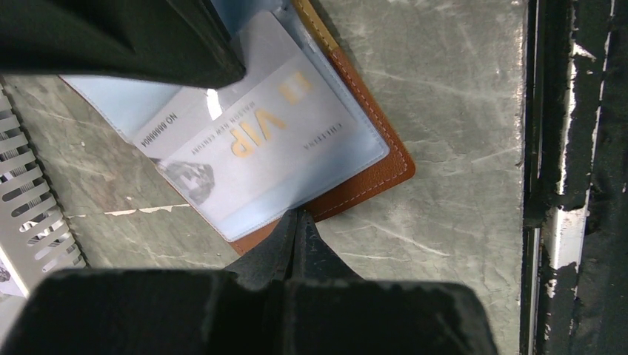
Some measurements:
Check whether the point at [447, 187] lies at a greater depth than the point at [228, 234]. Return a boolean. False
Between the point at [583, 313] and the point at [153, 47], what's closest to the camera? Reply in plain English. The point at [153, 47] is nearer the lens.
From this vantage point, how far off is the point at [270, 279]? Reply in plain English. Approximately 7.3 cm.
Which one is deeper in the image, the point at [533, 316] or the point at [249, 254]? Reply in plain English. The farther one is the point at [533, 316].
I'm wondering how far the point at [447, 187] is from the point at [583, 313]. Reply in plain English. The distance is about 8.7 cm.
How long would a straight line from the point at [153, 47] to the point at [228, 234] be? Reply in plain English. They're about 9.5 cm apart.
